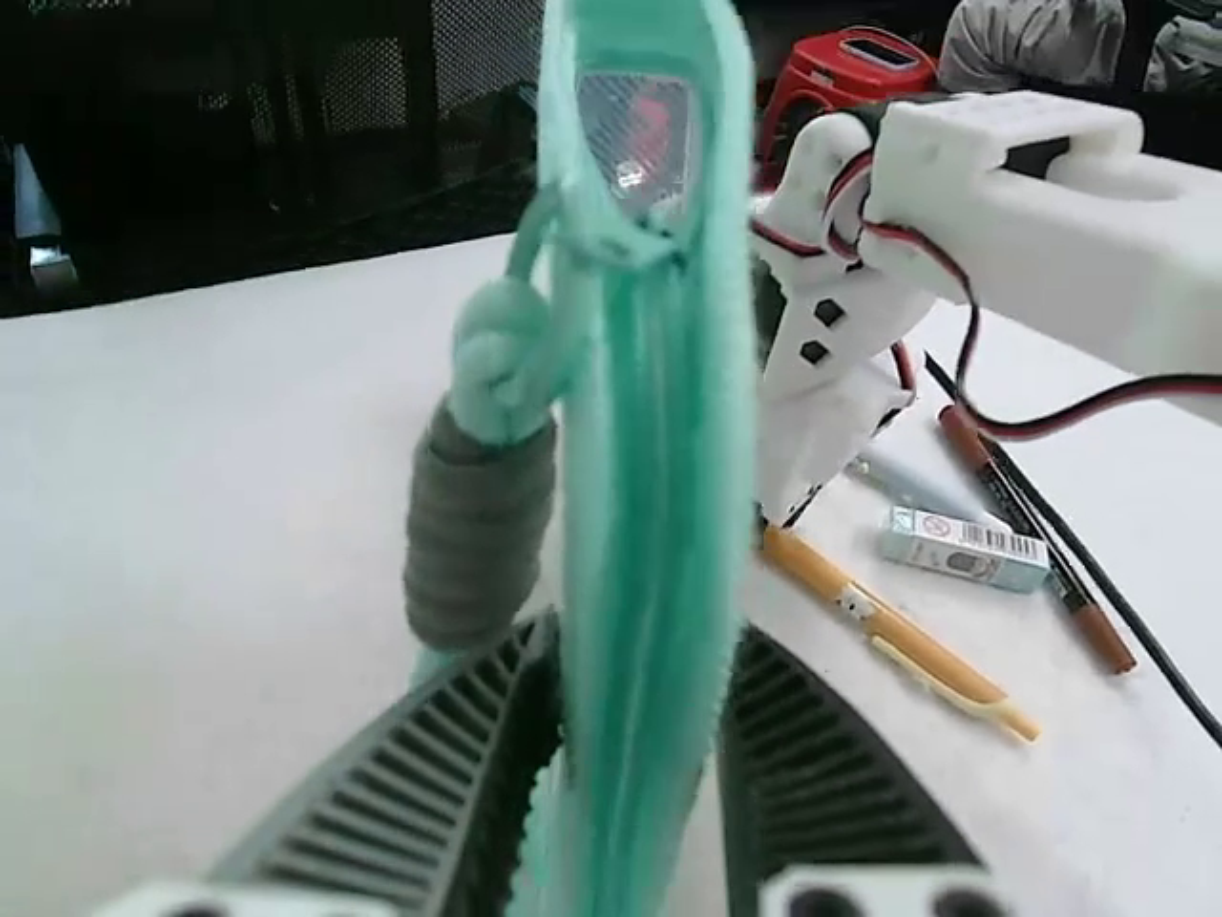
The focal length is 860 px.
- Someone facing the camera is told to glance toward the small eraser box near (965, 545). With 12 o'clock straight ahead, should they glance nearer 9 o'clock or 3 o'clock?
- 9 o'clock
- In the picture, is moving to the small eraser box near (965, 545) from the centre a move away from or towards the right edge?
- towards
